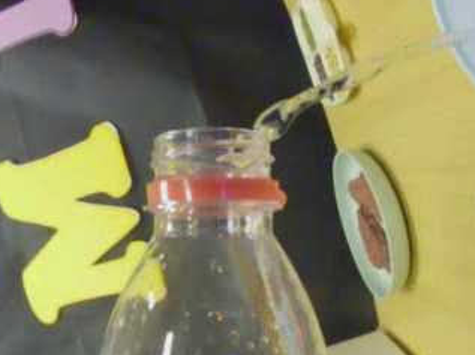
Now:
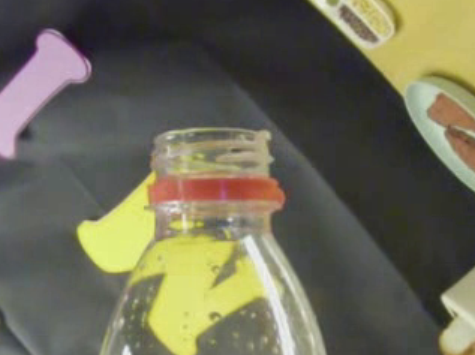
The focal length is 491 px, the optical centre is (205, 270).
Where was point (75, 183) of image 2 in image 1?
[14, 123]
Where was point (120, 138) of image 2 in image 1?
[71, 98]
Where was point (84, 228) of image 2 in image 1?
[4, 167]
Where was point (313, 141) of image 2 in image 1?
hidden
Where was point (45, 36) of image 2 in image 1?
out of view
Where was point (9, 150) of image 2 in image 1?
out of view
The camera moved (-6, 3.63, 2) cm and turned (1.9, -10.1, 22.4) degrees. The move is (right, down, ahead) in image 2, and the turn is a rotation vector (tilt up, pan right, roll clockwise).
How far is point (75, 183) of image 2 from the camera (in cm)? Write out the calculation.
In image 1: (14, 123)
Lens distortion: too large to triangulate
Depth by eye ≈ 92.2 cm
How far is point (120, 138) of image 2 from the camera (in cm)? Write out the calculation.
In image 1: (71, 98)
Lens distortion: too large to triangulate
Depth by eye ≈ 85.9 cm
